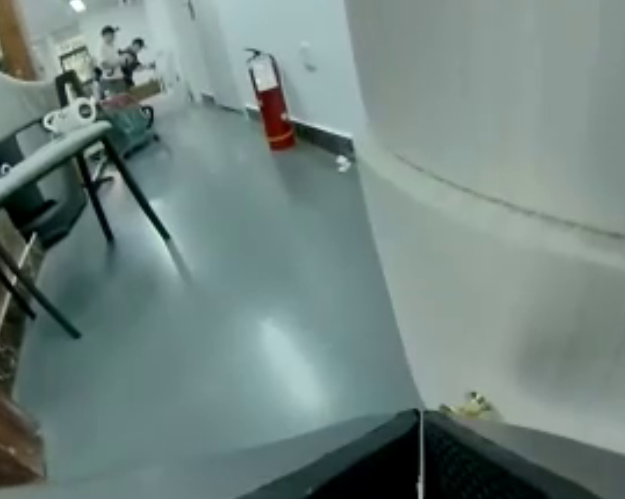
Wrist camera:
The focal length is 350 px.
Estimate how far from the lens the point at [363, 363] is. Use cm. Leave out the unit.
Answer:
62.2
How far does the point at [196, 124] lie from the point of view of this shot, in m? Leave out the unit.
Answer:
2.802
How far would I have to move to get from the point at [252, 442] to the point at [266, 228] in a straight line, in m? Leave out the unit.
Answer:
0.672
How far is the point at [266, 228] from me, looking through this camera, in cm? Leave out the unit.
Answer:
112.1
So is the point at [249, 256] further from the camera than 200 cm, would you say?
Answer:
no
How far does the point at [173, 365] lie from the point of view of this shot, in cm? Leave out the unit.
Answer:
77.0
